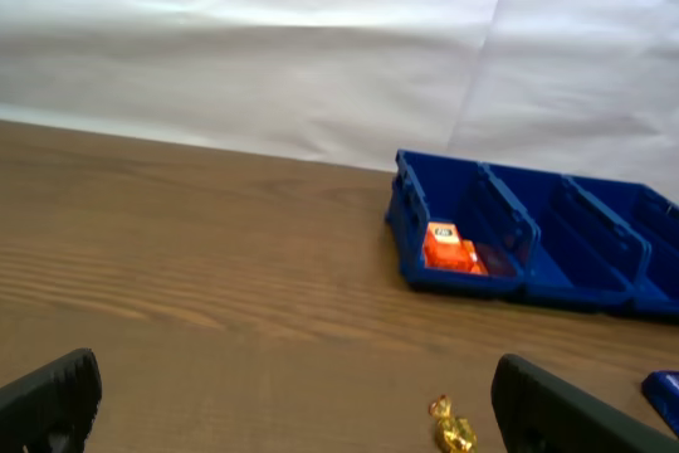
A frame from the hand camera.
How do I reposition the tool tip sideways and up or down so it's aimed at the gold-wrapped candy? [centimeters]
Shift 10.0 centimeters right and 15.6 centimeters down.

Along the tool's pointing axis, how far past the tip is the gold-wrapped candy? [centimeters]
10.7 centimeters more.

